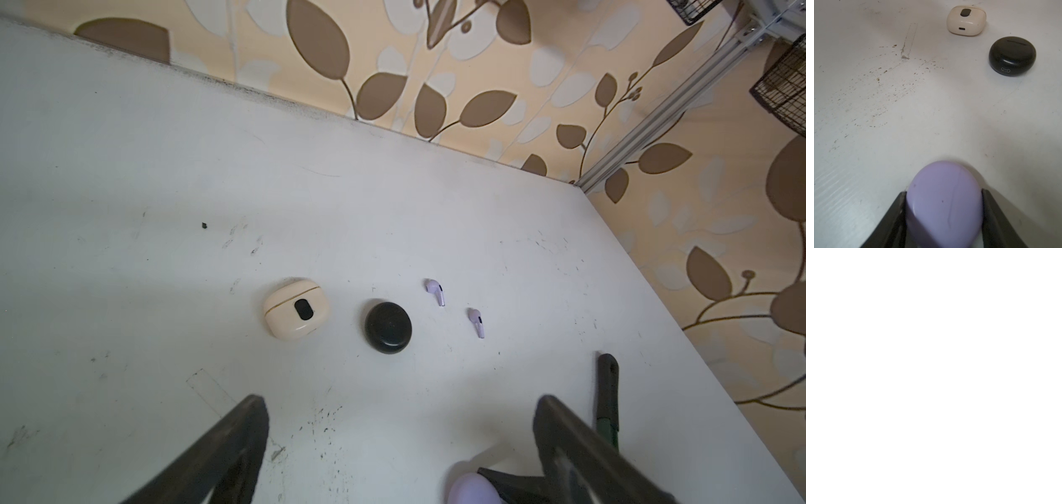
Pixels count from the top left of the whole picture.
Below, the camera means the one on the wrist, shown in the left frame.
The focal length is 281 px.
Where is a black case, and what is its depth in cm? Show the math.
Location: (389, 327)
Opposite edges: (369, 311), (407, 344)
Apparent size = sqrt((407 - 369)^2 + (344 - 311)^2) = 50 px
Real size: about 4.9 cm
Distance from the camera = focal length * real size / apparent size = 281 * 4.9 / 50 = 27.5 cm
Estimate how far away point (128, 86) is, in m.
0.332
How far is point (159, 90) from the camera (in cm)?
34.6
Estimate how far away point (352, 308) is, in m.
0.293
